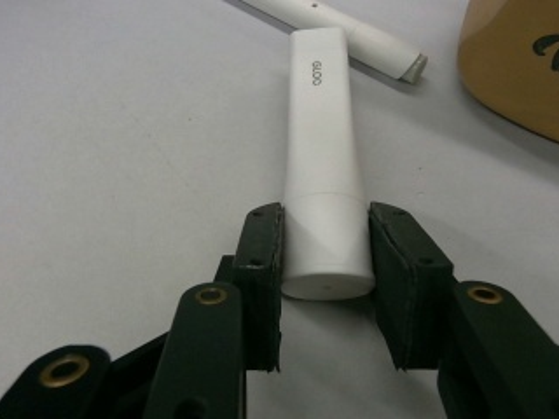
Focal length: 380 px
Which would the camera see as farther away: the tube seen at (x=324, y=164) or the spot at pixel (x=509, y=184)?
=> spot at pixel (x=509, y=184)
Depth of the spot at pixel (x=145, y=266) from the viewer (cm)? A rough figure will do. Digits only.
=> 12
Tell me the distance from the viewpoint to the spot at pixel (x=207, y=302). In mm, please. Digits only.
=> 65
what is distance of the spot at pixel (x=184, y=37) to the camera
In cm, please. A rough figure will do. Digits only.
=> 16
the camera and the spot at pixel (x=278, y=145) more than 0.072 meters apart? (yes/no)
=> yes
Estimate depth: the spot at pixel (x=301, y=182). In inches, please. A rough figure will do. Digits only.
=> 3
